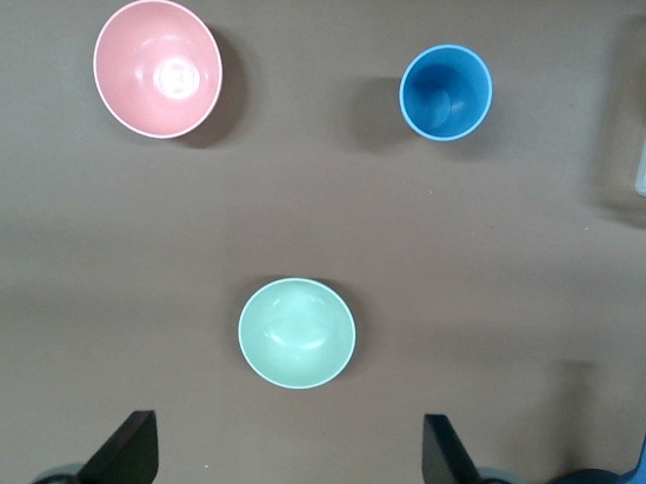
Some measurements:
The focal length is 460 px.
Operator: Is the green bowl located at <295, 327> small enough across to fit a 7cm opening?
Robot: nope
